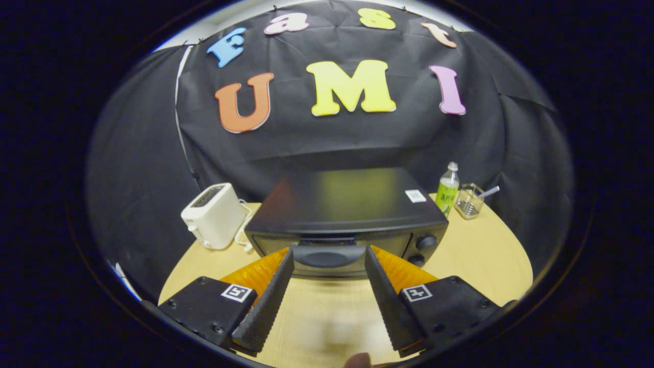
Looking at the spot at pixel 352,231 and the white pop-up toaster at 213,215, the camera sits closer to the spot at pixel 352,231.
Looking at the black toaster oven at 347,209 and the spot at pixel 337,93, the camera sits closer to the black toaster oven at 347,209.
Of the spot at pixel 235,190 and the spot at pixel 209,202, the camera is closer to the spot at pixel 209,202.
The Euclidean distance from the black toaster oven at 347,209 to the white pop-up toaster at 213,215 measures 38.3 centimeters.
